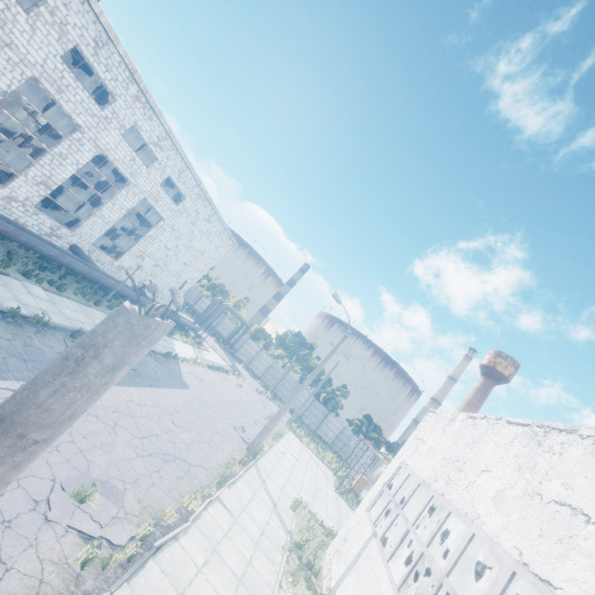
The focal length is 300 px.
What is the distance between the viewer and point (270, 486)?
579 inches

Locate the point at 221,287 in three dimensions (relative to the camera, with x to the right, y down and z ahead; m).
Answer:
(-14.21, -1.83, 55.81)

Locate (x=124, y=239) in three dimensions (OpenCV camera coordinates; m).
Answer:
(-15.04, -5.04, 25.81)

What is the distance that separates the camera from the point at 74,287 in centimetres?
1694

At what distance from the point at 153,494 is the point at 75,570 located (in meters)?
3.07

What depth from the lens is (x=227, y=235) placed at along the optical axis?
3350 centimetres

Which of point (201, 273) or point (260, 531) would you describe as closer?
point (260, 531)

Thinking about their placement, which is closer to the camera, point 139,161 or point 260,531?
point 260,531

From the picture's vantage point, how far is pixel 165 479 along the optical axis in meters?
9.09

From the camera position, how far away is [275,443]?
22.2 m

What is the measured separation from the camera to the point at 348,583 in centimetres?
937

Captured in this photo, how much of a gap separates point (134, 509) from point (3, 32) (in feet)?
62.2

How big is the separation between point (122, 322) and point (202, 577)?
27.0ft

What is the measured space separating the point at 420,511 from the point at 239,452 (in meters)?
9.55

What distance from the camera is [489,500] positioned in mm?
6609

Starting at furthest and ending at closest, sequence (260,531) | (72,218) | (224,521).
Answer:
1. (72,218)
2. (260,531)
3. (224,521)

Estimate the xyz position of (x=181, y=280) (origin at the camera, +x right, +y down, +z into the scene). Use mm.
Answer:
(-12559, -1866, 32281)

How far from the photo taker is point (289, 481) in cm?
1762

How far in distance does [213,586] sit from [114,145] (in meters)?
22.0

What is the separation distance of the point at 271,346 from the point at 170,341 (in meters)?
33.7

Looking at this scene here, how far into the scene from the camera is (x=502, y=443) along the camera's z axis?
7641 millimetres

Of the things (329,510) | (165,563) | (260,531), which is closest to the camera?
(165,563)

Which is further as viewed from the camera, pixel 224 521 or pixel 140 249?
pixel 140 249
